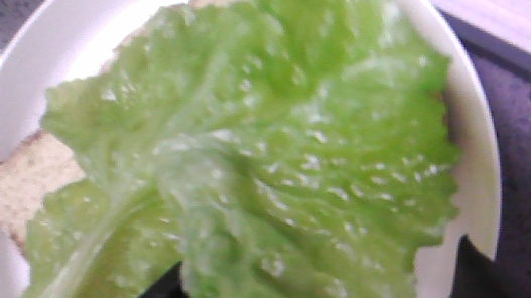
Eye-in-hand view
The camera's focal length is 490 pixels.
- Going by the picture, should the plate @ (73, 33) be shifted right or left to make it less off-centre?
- Right
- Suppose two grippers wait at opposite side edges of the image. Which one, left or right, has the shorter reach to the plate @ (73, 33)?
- Left
